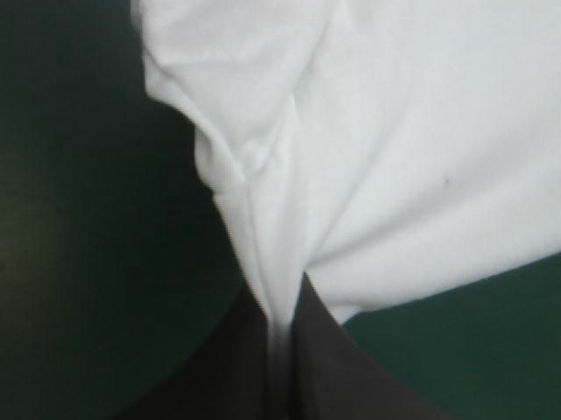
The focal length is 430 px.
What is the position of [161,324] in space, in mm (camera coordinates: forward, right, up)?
(178, -47, -56)

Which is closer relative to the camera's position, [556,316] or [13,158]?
[13,158]

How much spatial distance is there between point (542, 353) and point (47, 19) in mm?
264

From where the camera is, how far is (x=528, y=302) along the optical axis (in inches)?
8.32

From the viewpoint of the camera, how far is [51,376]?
0.570ft

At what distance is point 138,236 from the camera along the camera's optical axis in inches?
6.72

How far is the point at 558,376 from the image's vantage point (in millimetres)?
222

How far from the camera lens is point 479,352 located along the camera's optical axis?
0.691ft

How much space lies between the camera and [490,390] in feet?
0.705

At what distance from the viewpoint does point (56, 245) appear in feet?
0.545

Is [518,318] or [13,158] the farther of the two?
[518,318]

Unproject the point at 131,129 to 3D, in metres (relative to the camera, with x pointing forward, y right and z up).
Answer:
(0.165, -0.055, 0.022)

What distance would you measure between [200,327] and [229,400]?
0.409 feet

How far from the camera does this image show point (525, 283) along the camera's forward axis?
0.209 metres

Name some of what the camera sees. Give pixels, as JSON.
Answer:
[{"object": "T-shirt", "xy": [386, 167]}]

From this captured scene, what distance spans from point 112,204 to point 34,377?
0.076 m

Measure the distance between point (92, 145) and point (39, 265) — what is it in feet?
0.166
